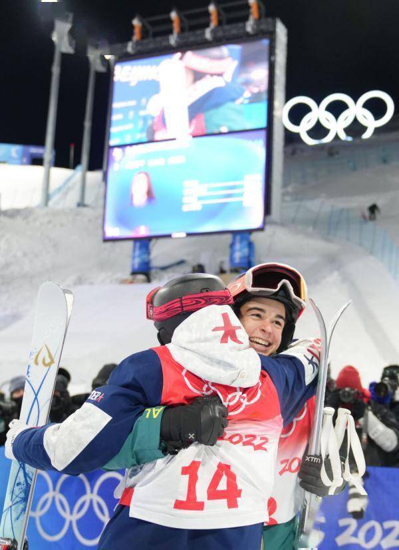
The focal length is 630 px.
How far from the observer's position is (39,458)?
6.59 ft

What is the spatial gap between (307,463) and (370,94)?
16.4m

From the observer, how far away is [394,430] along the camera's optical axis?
4129 millimetres

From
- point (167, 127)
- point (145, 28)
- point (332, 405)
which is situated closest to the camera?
point (332, 405)

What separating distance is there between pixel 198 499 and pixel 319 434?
2.07ft

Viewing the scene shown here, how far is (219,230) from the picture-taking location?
16375mm

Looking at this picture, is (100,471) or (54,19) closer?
(100,471)

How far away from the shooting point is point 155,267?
2053 centimetres

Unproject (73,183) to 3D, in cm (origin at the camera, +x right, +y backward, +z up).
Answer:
(-765, -3800, 559)

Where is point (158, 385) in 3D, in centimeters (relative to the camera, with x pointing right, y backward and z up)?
(-13, -198, -35)

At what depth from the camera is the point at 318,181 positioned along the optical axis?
39.8 metres

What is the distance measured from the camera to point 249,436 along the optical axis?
6.73 feet

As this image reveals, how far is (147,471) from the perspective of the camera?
79.2 inches

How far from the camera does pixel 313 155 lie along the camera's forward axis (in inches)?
1710

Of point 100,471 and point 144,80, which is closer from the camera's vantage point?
point 100,471

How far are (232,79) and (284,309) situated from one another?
15718 mm

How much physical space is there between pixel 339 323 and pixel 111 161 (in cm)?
795

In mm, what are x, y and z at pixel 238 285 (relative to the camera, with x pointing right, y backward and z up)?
(164, -2641, -46)

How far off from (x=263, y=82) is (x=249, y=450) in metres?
16.1

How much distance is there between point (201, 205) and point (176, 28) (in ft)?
26.1

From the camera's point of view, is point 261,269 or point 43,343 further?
point 43,343

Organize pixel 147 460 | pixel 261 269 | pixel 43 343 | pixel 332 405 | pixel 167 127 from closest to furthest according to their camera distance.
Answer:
pixel 147 460 → pixel 261 269 → pixel 43 343 → pixel 332 405 → pixel 167 127

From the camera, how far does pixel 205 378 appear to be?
1966 mm
